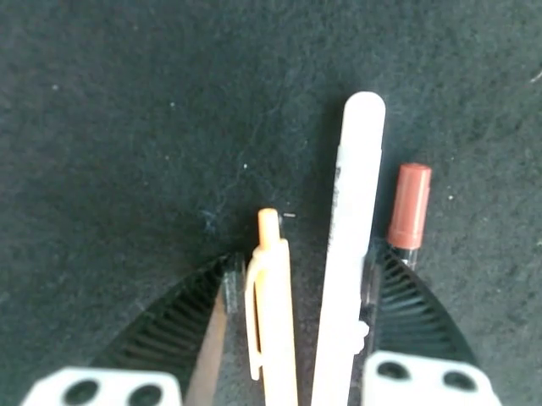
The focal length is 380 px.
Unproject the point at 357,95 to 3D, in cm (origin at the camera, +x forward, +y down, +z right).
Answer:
(11.9, -3.4, 2.4)

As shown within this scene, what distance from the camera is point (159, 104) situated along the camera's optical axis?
0.12m

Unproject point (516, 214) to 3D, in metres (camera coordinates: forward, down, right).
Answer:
(0.145, 0.004, 0.089)

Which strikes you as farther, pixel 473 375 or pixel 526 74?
pixel 526 74

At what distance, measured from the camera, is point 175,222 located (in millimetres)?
131

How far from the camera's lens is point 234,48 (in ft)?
0.38

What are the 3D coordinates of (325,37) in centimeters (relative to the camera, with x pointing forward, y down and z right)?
(11.6, -5.0, 1.4)

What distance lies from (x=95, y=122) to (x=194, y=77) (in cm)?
3.3

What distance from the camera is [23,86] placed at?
112 mm

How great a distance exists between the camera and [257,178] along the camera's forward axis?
0.13 metres

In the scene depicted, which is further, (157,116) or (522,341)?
(522,341)

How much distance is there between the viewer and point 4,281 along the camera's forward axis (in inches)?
5.13

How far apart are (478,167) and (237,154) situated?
0.280ft

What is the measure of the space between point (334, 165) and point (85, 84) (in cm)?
8.1

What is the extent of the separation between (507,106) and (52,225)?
6.22 inches

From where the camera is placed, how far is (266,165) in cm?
12.8

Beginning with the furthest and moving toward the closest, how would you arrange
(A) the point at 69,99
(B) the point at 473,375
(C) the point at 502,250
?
(C) the point at 502,250
(A) the point at 69,99
(B) the point at 473,375

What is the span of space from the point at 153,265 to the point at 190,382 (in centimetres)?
6.3

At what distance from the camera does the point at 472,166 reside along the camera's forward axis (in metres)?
0.14

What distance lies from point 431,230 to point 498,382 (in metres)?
0.09

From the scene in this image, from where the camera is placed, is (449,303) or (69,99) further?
(449,303)

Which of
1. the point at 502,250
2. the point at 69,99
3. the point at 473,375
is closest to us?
the point at 473,375

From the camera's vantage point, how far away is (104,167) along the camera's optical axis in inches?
4.82
